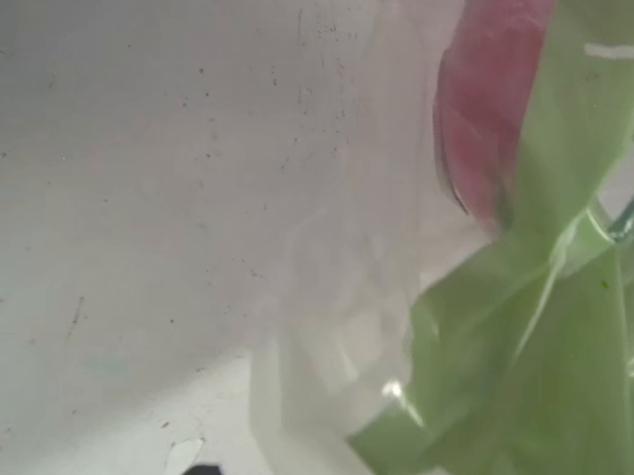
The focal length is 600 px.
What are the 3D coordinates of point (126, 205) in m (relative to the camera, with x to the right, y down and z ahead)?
(-0.062, -0.012, 0.238)

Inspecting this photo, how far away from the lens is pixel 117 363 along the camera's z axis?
23.3cm

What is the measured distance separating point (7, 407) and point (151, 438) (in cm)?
4.7

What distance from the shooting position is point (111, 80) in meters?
0.235

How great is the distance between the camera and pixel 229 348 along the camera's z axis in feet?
0.868

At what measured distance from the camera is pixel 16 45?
0.215 m

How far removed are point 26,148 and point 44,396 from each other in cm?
7.1

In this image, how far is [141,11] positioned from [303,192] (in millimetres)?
99

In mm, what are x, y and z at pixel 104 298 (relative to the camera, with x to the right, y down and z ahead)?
(-65, 17, 231)

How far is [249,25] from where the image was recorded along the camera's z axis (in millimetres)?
280

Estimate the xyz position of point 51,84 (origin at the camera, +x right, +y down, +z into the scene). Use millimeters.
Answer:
(-81, -48, 222)

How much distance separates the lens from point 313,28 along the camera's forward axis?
30.9 centimetres

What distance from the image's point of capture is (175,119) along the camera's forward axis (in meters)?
0.252

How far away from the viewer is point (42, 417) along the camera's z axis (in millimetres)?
217

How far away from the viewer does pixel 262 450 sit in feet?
0.887
